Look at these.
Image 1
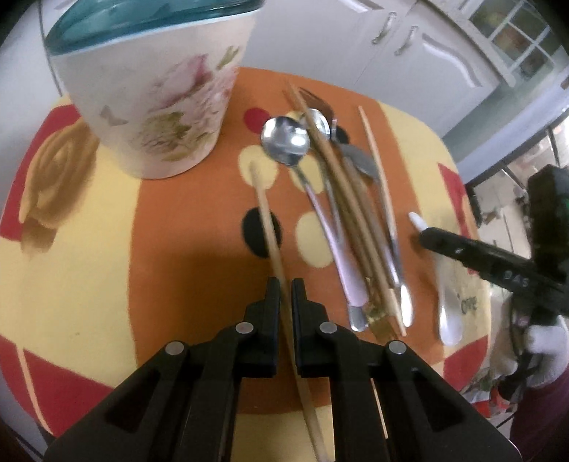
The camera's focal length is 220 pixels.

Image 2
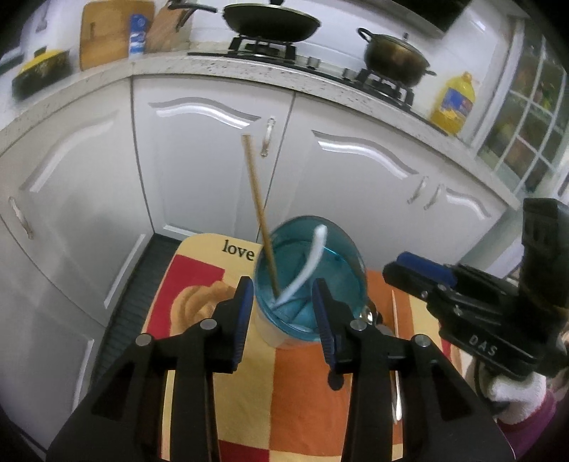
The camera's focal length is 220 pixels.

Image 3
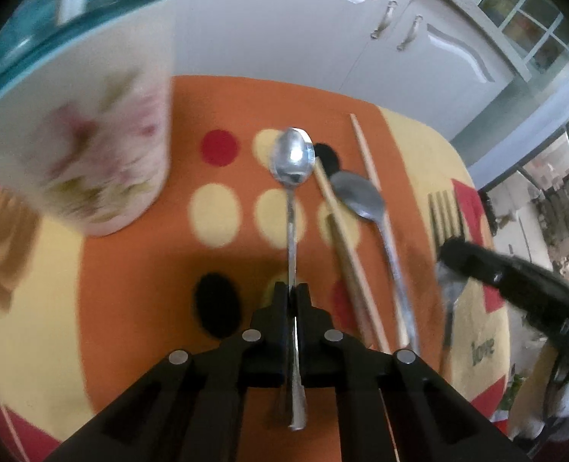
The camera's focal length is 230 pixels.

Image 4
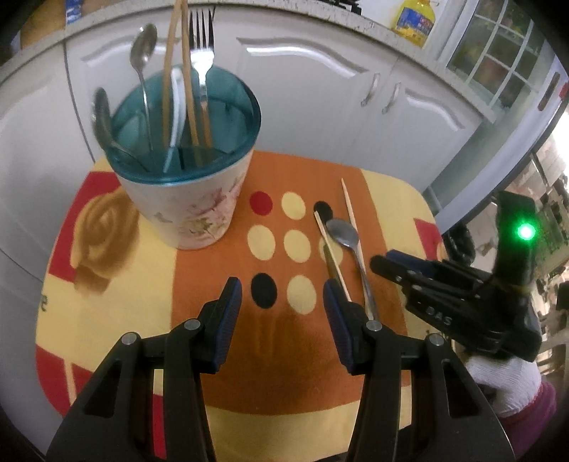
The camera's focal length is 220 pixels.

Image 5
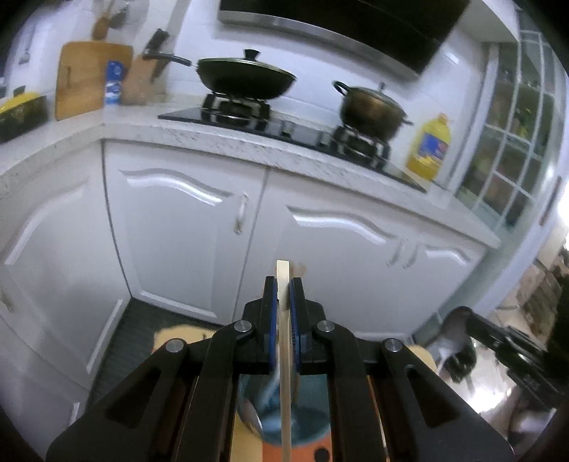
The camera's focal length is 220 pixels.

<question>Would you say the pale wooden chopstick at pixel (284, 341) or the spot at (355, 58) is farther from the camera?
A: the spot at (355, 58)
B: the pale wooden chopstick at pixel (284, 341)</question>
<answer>A</answer>
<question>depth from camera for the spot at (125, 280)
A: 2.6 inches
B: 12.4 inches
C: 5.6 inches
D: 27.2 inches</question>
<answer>D</answer>
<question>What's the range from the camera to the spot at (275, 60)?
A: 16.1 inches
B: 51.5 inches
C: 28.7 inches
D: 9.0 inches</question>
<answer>C</answer>
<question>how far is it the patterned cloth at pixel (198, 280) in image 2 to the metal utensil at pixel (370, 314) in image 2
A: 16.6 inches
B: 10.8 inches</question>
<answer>B</answer>
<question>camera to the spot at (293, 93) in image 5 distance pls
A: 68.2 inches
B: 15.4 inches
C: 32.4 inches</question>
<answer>C</answer>
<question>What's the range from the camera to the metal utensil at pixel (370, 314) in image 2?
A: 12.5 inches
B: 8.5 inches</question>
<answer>A</answer>
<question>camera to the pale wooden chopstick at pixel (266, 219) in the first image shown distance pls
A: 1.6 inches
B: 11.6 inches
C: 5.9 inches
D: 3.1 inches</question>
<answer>C</answer>
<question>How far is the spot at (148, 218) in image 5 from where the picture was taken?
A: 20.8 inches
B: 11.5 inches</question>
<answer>A</answer>
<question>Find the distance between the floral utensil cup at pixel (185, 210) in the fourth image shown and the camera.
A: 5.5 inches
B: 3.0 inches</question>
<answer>A</answer>
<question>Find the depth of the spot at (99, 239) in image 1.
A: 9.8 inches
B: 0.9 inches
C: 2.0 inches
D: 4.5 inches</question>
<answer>D</answer>
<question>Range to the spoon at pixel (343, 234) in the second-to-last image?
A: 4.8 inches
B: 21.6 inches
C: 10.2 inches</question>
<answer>C</answer>
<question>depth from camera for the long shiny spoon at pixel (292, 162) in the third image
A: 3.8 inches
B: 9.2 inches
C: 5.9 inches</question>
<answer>C</answer>
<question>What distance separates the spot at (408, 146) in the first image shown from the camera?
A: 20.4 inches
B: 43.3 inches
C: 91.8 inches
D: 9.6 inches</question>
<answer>D</answer>
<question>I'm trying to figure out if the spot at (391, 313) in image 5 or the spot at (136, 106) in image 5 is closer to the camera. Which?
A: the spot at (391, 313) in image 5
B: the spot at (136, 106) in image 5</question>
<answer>B</answer>
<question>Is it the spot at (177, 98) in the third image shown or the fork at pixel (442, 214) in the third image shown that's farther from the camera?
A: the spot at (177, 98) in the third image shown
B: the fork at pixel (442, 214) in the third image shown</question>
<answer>B</answer>
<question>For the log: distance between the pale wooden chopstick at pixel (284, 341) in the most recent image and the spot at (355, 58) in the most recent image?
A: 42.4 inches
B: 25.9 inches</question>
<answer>A</answer>
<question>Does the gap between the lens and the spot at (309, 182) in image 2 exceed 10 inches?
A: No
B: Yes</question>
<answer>B</answer>
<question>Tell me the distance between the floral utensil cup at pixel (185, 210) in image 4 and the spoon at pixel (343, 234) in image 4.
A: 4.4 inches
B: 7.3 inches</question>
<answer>B</answer>
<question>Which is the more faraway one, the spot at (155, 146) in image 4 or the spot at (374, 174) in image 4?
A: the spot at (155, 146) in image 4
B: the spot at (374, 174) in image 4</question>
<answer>B</answer>
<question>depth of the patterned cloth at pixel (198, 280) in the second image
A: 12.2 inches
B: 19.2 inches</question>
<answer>A</answer>
